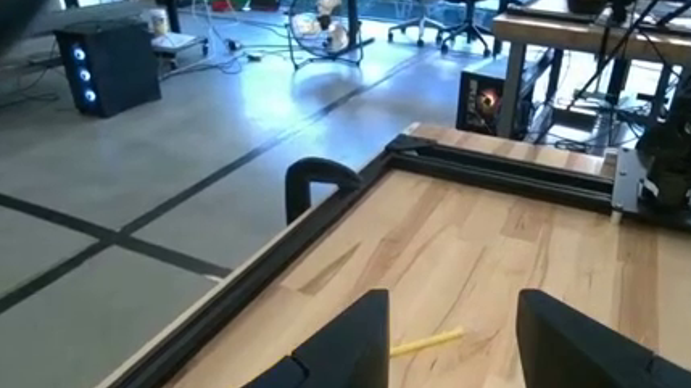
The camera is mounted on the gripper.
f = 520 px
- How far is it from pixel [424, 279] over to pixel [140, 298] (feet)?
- Roughly 5.2ft in a straight line.
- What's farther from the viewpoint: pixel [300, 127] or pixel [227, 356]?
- It would be pixel [300, 127].
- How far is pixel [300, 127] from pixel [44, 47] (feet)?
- Estimated: 5.5ft.
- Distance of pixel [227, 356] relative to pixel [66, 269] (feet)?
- Best guess: 6.1ft.
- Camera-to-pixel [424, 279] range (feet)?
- The camera is 1.7ft from pixel [424, 279].
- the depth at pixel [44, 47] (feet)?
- Pixel [44, 47] sits about 11.6ft away.
